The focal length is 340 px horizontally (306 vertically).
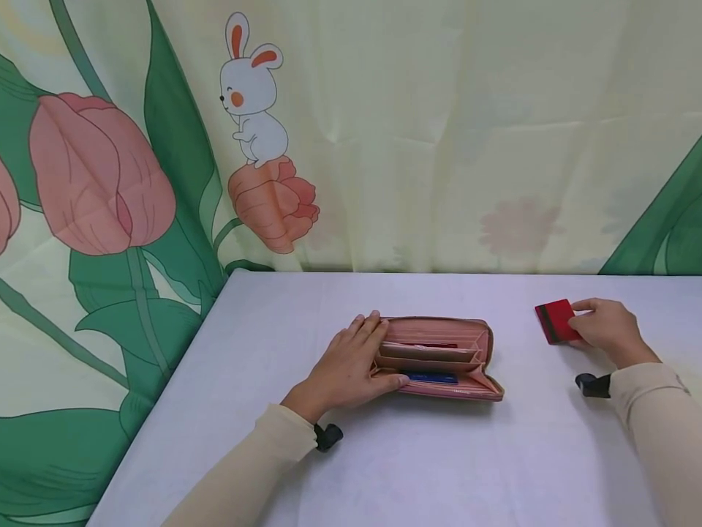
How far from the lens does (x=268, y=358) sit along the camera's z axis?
2.054ft

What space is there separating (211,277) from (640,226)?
0.841 metres

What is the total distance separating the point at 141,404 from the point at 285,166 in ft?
1.739

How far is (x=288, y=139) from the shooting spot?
0.618 metres

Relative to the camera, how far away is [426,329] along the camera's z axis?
1.821 feet

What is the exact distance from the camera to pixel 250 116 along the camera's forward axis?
1.915 feet

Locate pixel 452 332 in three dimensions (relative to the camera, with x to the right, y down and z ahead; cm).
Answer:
(16.0, 12.2, 55.2)

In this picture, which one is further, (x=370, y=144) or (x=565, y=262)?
(x=565, y=262)

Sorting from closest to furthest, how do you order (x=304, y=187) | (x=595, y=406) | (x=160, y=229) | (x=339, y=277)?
(x=595, y=406) → (x=160, y=229) → (x=304, y=187) → (x=339, y=277)

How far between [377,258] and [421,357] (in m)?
0.308

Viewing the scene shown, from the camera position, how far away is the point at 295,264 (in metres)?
0.810

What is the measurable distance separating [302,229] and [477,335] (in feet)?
1.433

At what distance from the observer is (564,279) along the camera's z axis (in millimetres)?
709

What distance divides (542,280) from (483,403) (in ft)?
1.062

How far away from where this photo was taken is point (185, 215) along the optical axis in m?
0.662

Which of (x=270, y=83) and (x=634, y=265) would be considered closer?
(x=270, y=83)

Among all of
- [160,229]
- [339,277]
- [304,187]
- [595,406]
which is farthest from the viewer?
[339,277]

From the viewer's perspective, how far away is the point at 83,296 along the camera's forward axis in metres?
0.483

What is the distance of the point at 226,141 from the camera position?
578 mm

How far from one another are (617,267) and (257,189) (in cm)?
73.6

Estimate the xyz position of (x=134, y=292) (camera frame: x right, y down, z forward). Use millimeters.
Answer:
(-375, 56, 571)

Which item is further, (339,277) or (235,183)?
(339,277)

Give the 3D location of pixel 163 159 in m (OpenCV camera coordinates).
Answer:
(-0.343, -0.211, 0.605)
